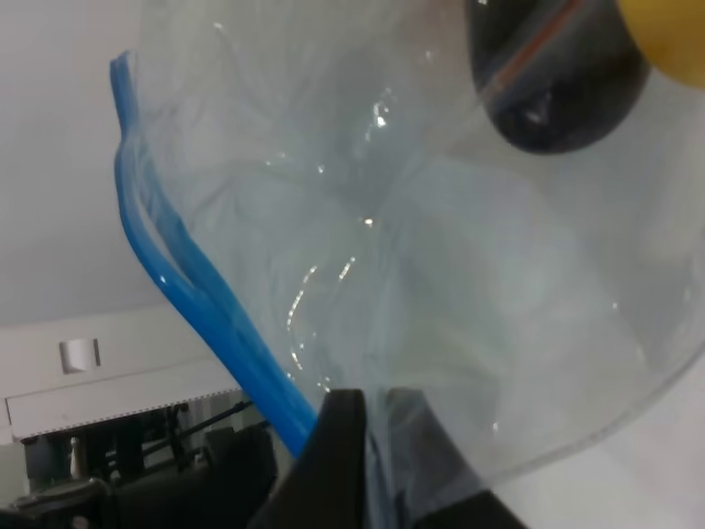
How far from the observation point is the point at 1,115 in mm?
741

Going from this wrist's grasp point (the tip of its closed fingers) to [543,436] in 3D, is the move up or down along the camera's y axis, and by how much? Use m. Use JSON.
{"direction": "down", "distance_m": 0.039}

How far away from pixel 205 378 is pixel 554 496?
1.389m

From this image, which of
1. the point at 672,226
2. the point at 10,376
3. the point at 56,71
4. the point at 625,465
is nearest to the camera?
the point at 625,465

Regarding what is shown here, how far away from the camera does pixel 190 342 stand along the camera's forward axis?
5.053ft

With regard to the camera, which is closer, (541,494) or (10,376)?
(541,494)

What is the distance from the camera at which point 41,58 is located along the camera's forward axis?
0.705 metres

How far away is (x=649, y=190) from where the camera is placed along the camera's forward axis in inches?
8.72

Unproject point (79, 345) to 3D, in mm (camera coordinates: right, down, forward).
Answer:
(-597, 173, 1468)

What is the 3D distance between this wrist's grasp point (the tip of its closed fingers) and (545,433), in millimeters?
171

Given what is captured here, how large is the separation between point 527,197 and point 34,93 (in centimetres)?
64.3

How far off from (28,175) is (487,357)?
2.285ft

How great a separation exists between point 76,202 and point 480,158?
27.54 inches

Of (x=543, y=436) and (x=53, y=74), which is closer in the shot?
(x=543, y=436)

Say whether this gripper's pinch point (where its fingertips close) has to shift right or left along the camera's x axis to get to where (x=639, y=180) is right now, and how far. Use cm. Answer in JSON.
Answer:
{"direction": "right", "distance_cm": 9.1}

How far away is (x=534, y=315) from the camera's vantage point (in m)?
0.271

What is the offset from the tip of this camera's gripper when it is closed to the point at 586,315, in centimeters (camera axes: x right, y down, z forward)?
(8.4, -1.1, 13.2)

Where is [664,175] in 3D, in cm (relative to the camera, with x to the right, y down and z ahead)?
(9.9, -2.9, 21.6)

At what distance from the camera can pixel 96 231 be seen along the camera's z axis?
2.934ft

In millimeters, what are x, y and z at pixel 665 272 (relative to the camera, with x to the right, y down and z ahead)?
(102, 2, 223)

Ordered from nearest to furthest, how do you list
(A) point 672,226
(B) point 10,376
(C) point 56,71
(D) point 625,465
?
1. (D) point 625,465
2. (A) point 672,226
3. (C) point 56,71
4. (B) point 10,376

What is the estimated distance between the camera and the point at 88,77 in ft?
2.413

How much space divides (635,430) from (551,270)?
0.547 ft

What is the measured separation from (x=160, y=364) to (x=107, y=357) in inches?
4.49

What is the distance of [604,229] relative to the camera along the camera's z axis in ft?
0.785

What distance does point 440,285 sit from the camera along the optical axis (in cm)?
30.5
